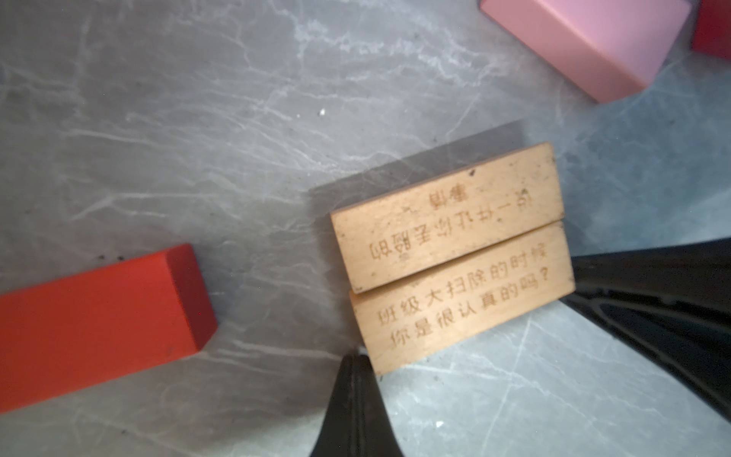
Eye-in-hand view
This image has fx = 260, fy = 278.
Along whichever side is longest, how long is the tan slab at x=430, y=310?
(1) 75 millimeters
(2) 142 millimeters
(1)
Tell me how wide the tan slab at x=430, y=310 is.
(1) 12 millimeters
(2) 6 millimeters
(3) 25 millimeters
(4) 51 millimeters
(3)
